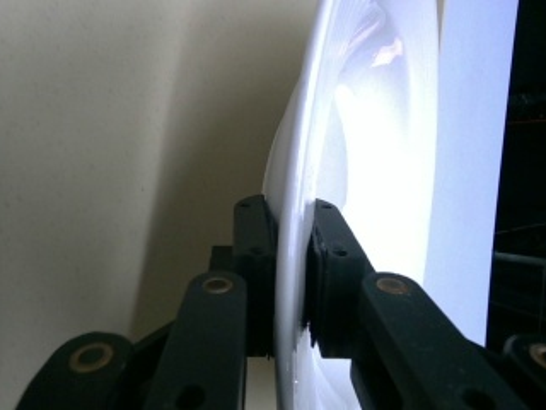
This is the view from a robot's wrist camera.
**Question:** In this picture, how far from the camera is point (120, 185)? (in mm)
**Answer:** 114 mm

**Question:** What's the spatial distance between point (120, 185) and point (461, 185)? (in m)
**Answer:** 0.364 m

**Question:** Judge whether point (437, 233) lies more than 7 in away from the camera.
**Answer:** yes

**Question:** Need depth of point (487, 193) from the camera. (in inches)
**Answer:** 18.4 in

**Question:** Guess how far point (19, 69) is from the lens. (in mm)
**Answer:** 91 mm

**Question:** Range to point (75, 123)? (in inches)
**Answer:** 4.0 in

